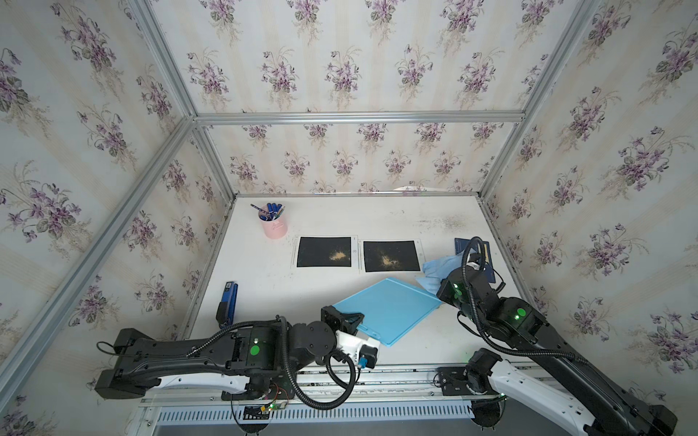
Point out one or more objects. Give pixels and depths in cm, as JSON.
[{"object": "pink pen cup", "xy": [276, 228], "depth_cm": 101.9}, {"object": "small green circuit board", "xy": [272, 407], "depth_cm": 71.1}]
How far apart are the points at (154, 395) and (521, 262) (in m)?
1.287
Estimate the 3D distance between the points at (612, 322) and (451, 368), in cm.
43.3
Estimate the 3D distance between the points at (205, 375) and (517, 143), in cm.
124.5
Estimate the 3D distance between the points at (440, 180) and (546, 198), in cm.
44.3
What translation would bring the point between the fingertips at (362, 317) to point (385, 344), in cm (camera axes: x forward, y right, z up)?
-9.5, 4.3, -2.1
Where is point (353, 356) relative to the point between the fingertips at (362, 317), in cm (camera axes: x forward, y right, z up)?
-12.8, -2.4, -2.7
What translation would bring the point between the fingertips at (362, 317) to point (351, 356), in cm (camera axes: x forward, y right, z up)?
-12.7, -2.7, -2.8
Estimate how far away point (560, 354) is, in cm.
45.5
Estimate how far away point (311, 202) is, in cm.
124.9
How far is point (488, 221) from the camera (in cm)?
117.3
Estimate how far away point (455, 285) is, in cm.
55.1
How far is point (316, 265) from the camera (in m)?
0.997
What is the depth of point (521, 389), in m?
0.577
